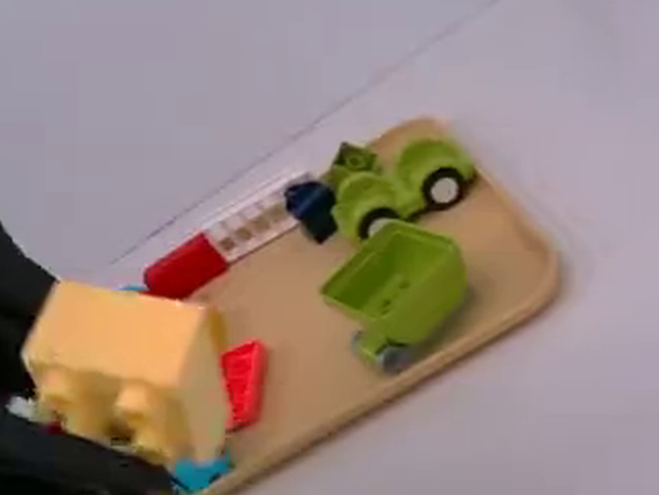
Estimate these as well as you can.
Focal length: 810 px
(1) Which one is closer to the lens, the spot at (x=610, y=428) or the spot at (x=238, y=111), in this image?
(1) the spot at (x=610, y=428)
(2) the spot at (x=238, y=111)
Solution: (1) the spot at (x=610, y=428)
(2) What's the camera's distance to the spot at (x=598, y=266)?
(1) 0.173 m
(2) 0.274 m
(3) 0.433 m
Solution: (3) 0.433 m
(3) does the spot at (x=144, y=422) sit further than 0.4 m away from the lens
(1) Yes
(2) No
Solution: (2) No
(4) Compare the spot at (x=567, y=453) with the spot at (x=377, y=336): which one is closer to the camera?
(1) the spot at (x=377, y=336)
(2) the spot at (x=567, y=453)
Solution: (2) the spot at (x=567, y=453)
